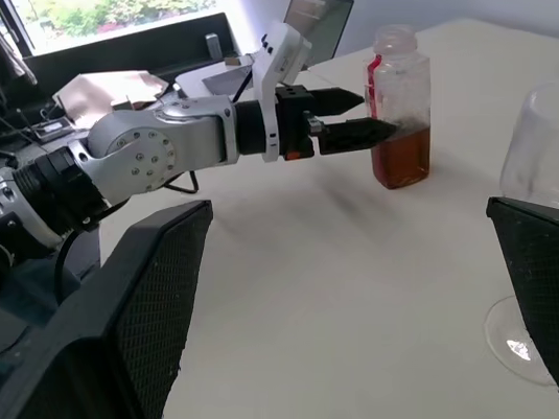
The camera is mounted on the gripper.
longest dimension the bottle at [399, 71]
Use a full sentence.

Judging from the image, the bottle at [399, 71] is about 158 mm long.

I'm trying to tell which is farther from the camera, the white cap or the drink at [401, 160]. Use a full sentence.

Checking the white cap against the drink at [401, 160], the farther from the camera turns out to be the drink.

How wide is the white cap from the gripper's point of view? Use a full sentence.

Width-wise, the white cap comes in at 34 mm.

